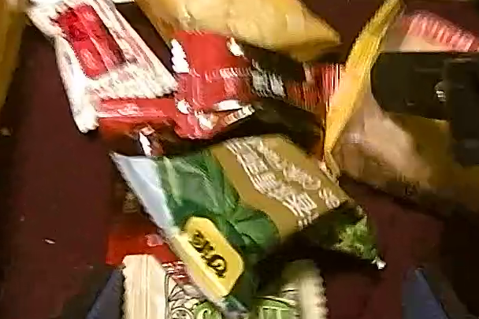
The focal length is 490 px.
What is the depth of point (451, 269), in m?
0.134
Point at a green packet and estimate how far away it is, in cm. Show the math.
Position in the image: (224, 204)
Endpoints: (166, 240), (331, 177)
Span in pixels = √((331 − 166)² + (240 − 177)²) = 177 px
Physical span ≈ 4.4 cm
Depth = focal length × physical span ÷ span in pixels = 490 × 4.4 ÷ 177 = 12.2 cm
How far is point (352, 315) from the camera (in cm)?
12.6
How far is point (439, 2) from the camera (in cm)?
20.3
